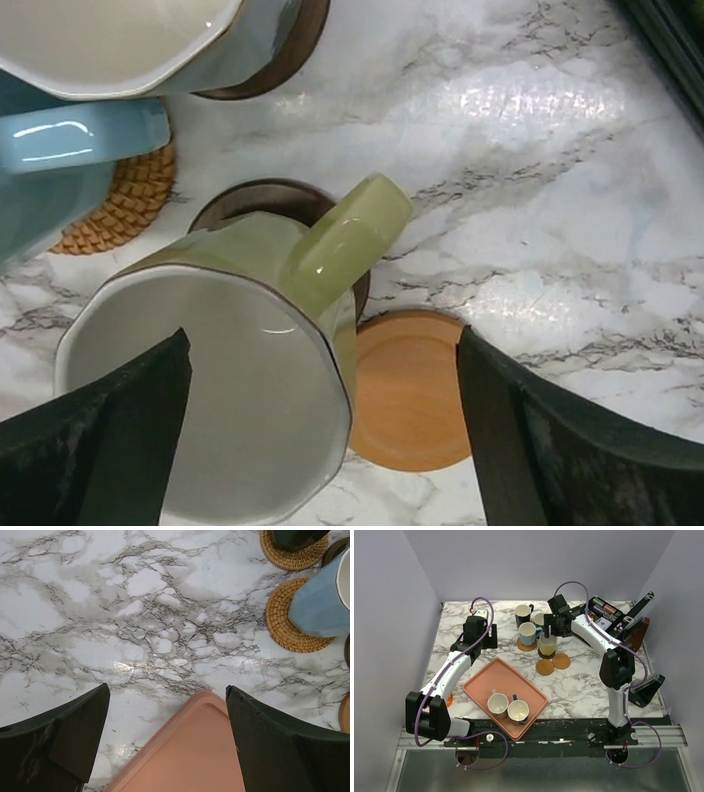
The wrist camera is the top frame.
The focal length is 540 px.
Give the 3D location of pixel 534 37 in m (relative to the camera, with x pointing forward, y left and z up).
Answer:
(0.222, -0.075, 0.093)

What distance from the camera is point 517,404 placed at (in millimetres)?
98

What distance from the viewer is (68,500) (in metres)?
0.08

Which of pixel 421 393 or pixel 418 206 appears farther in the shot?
pixel 421 393

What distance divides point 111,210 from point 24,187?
0.339ft

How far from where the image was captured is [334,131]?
0.24m

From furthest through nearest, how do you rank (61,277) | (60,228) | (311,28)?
1. (61,277)
2. (311,28)
3. (60,228)

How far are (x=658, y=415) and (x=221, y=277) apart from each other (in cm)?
24.4

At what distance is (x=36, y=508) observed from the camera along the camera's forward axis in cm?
7.4

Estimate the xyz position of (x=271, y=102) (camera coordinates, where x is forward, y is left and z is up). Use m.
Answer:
(0.235, 0.035, 0.070)

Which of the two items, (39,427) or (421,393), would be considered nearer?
(39,427)

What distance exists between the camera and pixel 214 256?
0.472 feet

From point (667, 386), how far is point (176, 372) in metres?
0.24

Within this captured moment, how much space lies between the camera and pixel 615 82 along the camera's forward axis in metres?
0.23

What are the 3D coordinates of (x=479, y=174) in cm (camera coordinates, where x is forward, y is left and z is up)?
(23.9, -5.7, 3.9)

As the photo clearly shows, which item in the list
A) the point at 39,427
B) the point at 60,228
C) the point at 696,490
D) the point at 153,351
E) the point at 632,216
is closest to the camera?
the point at 696,490

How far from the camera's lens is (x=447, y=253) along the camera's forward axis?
25.0cm

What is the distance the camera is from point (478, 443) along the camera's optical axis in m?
0.13

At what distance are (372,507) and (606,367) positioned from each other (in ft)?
0.48

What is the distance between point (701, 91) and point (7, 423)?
0.23 m

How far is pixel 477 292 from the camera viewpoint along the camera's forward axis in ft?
0.84

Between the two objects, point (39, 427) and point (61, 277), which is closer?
point (39, 427)

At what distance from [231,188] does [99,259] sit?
78 millimetres
